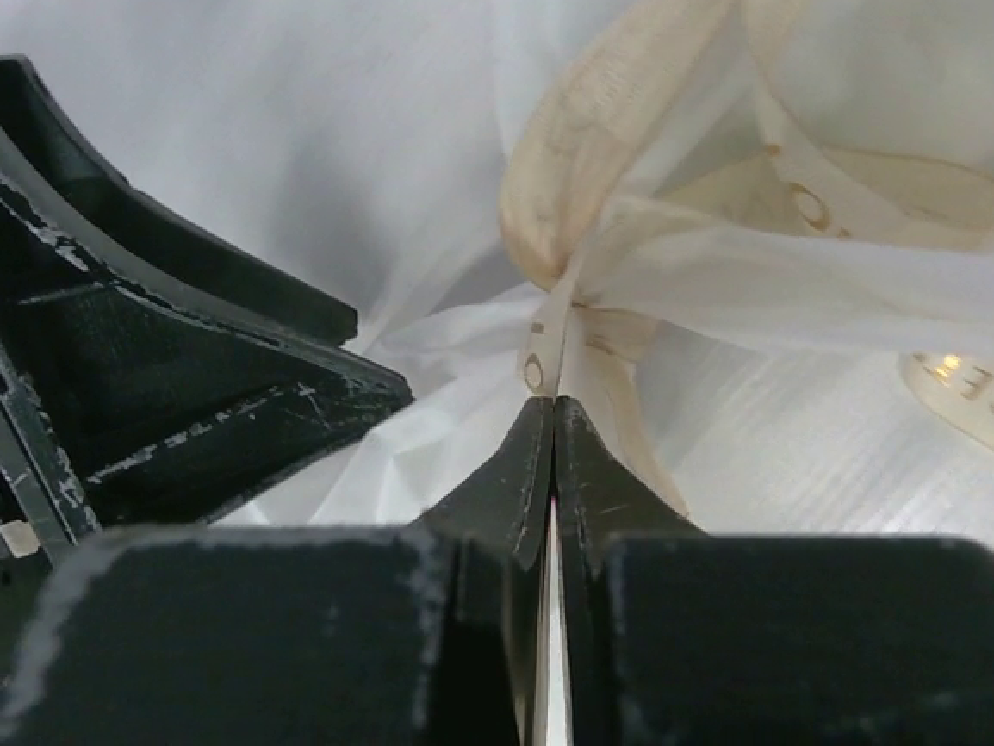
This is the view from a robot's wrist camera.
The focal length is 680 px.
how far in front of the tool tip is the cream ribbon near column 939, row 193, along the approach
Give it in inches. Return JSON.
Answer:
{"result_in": 2.7}
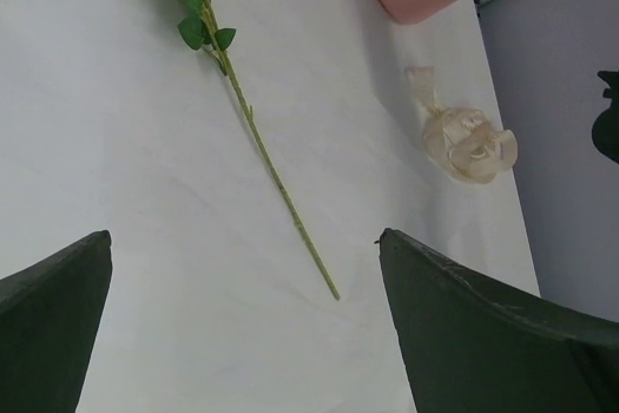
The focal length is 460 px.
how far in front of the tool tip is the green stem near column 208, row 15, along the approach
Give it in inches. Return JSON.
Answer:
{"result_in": 12.5}
